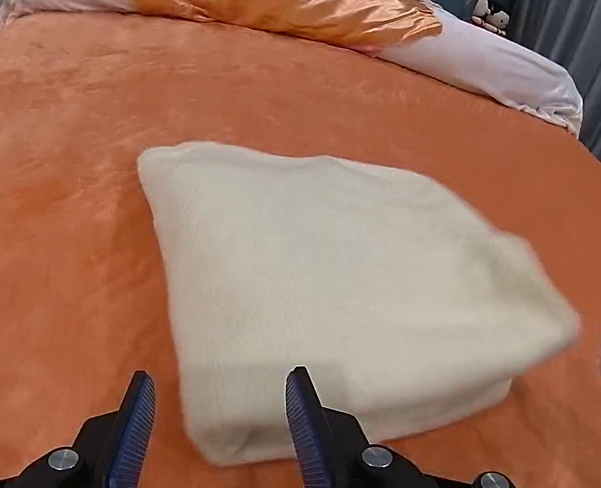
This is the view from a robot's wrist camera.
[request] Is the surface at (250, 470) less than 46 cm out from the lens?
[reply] Yes
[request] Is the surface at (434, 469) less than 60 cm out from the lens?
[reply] Yes
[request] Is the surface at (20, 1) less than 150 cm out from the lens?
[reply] Yes
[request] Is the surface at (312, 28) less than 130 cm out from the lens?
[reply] Yes
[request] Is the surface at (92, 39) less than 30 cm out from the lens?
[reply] No
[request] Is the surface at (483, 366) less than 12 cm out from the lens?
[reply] No
